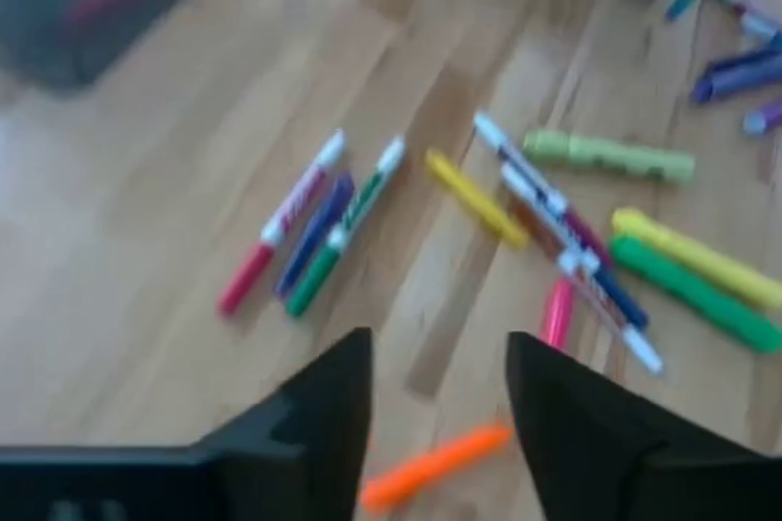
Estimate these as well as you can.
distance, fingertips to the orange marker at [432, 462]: 163 millimetres
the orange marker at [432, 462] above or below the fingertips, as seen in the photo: below
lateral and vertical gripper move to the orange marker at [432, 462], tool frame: right 3 millimetres; down 124 millimetres
